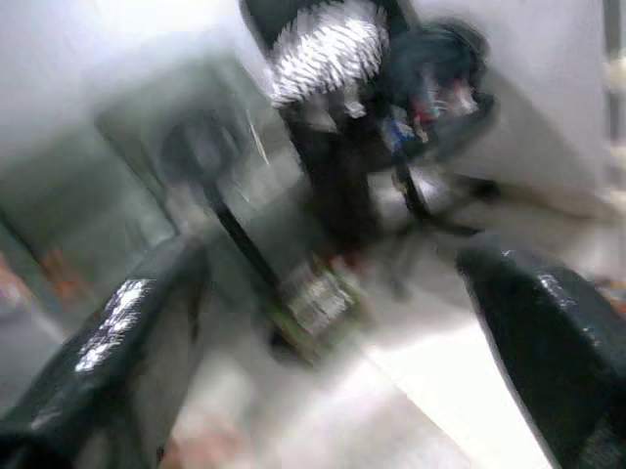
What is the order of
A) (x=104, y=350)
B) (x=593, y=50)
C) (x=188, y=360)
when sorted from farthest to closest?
(x=593, y=50)
(x=188, y=360)
(x=104, y=350)

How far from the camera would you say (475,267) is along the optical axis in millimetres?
95

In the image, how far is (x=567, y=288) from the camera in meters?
0.070

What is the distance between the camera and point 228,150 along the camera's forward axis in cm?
99.2

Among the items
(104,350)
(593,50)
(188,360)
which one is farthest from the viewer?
(593,50)

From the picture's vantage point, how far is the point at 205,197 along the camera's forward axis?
1.105 metres

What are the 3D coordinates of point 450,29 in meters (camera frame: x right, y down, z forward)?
(0.356, -0.519, 1.018)

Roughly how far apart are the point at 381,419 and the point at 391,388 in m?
0.083

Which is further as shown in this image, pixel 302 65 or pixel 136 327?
pixel 302 65

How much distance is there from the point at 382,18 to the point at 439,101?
0.315 metres

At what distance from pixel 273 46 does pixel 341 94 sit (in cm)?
28.5

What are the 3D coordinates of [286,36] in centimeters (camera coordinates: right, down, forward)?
(-7.6, -55.0, 111.9)

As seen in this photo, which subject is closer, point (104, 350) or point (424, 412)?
point (104, 350)

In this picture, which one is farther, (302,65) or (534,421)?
(302,65)

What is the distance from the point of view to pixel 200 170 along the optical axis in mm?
965

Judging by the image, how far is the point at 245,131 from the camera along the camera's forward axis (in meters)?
1.023

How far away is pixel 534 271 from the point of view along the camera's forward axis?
7.6 cm

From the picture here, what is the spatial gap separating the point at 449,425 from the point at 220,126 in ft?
2.897

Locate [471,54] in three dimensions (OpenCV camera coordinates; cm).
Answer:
(39.6, -43.9, 98.0)

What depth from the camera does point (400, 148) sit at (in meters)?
0.982

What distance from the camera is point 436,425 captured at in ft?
2.939

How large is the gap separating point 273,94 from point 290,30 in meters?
0.220

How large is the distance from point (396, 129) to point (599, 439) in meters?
0.992
